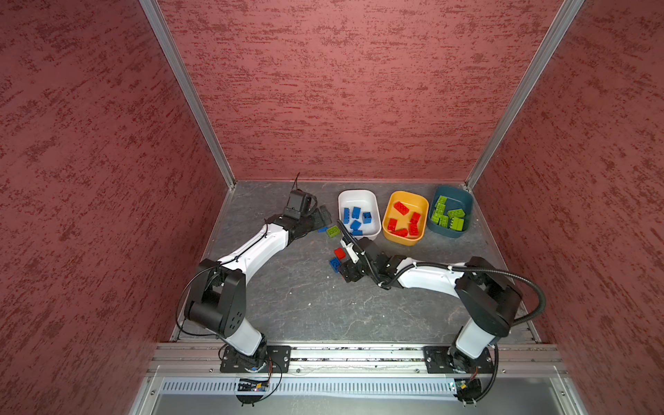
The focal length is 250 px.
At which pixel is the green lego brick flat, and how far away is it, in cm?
(457, 213), 109.8 cm
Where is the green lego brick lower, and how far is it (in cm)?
(440, 210), 108.1 cm
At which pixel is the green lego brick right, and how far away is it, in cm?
(441, 205), 111.3 cm
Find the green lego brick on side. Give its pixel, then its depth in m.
(457, 224), 1.044 m
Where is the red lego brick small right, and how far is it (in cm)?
(399, 206), 112.1 cm
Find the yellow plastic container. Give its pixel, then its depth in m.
(405, 217), 1.097 m
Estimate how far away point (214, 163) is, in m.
1.145
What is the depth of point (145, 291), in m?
0.724
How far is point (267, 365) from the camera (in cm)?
73.7
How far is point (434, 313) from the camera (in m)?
0.851
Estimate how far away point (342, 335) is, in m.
0.801
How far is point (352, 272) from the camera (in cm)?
80.4
